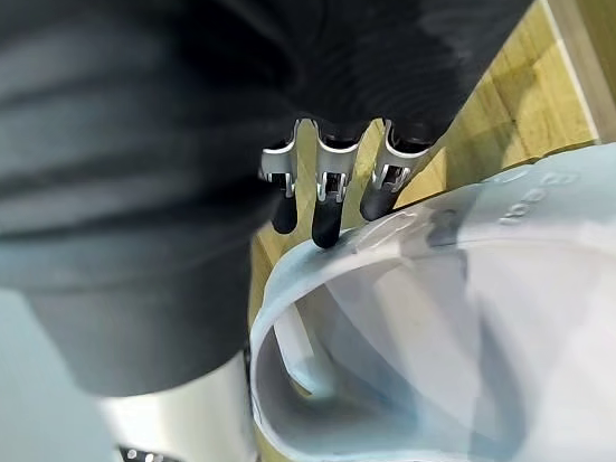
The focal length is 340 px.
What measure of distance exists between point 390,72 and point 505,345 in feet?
0.316

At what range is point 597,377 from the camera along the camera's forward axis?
0.094 m

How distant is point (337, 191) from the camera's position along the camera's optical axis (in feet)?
0.448

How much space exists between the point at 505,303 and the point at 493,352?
0.020 metres

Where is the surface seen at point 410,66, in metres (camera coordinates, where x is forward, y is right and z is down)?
(0.064, 0.019, -0.030)

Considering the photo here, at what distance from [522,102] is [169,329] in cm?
23.0

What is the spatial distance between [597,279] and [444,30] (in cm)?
7.8

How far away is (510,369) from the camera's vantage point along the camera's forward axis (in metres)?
0.112

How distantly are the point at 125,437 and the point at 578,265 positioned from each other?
0.366 ft

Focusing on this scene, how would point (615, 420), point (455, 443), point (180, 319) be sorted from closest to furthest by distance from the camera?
point (180, 319), point (615, 420), point (455, 443)

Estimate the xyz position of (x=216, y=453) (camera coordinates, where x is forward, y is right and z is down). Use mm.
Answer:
(60, -17, 41)

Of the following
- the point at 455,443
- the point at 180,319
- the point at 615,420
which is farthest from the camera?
the point at 455,443

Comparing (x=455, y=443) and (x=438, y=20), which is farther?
(x=455, y=443)

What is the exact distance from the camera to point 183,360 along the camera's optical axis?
0.052m

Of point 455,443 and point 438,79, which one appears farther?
point 455,443

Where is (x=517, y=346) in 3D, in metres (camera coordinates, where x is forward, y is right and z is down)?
(0.109, 0.068, 0.038)

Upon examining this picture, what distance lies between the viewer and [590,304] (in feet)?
0.303

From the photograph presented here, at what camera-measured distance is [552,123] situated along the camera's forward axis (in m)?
0.196

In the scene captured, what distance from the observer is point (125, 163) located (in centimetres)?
4.0

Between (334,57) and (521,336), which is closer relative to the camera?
(334,57)

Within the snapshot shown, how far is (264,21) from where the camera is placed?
0.045 m

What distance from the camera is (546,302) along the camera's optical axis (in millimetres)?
100
